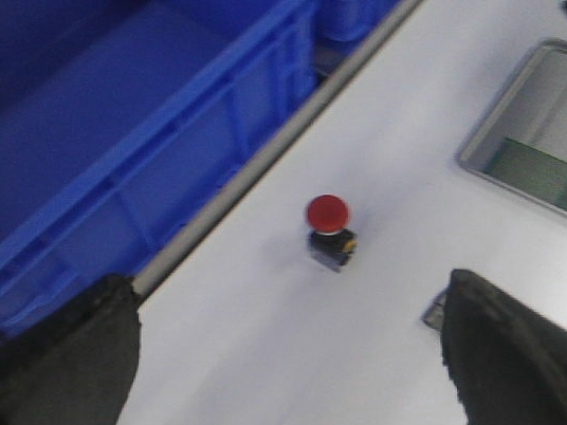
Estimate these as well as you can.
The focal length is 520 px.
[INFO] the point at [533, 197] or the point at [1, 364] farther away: point at [533, 197]
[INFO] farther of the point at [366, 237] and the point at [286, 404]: point at [366, 237]
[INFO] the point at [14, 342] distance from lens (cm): 8.2
